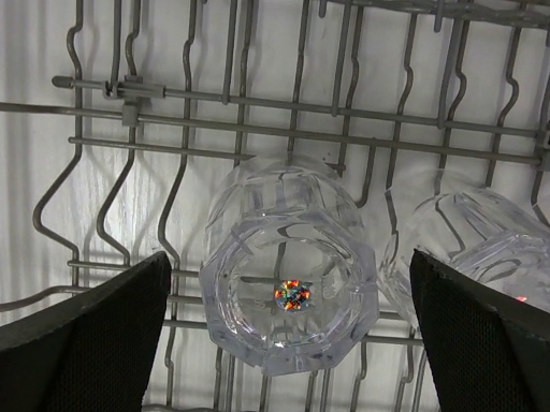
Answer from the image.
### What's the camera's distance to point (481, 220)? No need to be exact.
Looks like 0.17 metres.

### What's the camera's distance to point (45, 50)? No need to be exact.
Looks like 0.23 metres.

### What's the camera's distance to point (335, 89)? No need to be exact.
Looks like 0.22 metres.

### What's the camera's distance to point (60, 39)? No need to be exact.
Looks like 0.23 metres.

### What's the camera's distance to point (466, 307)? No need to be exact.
Looks like 0.10 metres.

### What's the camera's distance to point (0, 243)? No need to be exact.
Looks like 0.25 metres.

